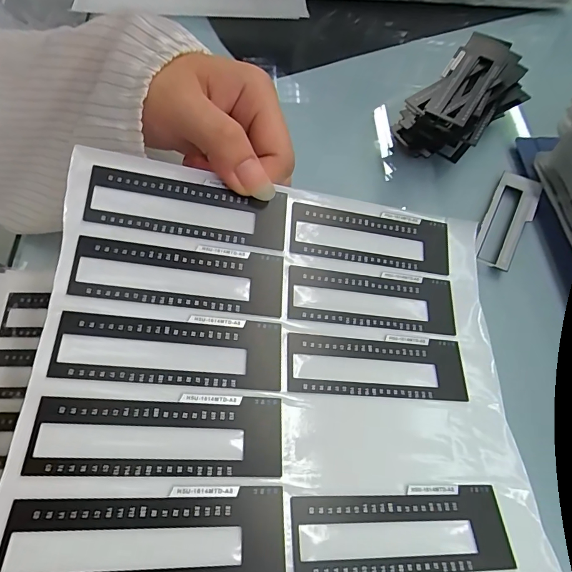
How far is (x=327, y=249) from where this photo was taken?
0.201 metres

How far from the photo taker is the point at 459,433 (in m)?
0.183

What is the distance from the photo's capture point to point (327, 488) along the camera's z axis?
0.157 meters

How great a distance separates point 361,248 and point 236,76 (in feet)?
0.337

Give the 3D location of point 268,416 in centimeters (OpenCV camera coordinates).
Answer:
(-0.7, 5.2, 16.5)

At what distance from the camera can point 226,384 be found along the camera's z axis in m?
0.167

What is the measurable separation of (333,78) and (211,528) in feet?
1.245

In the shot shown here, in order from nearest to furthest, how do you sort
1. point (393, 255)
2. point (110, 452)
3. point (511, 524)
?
point (110, 452)
point (511, 524)
point (393, 255)

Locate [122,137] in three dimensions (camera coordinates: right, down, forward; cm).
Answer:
(-7.7, -7.0, 19.6)

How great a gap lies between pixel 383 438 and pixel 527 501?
6.7 centimetres

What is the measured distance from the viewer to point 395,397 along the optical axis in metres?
0.184

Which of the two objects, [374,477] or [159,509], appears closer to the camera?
[159,509]

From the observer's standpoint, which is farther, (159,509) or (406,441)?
(406,441)

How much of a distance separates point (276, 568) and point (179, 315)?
97 mm

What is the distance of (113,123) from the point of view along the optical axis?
0.642ft

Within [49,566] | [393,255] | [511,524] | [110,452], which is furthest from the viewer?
[393,255]

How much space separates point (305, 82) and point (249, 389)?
31.1cm

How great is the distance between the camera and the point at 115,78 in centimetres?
19.2

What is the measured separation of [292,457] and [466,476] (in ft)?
0.246

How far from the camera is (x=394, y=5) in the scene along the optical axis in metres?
0.397

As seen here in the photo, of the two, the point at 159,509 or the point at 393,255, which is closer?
the point at 159,509

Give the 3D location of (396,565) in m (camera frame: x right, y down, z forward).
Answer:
(0.039, 0.100, 0.148)

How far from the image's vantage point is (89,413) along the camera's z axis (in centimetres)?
14.8
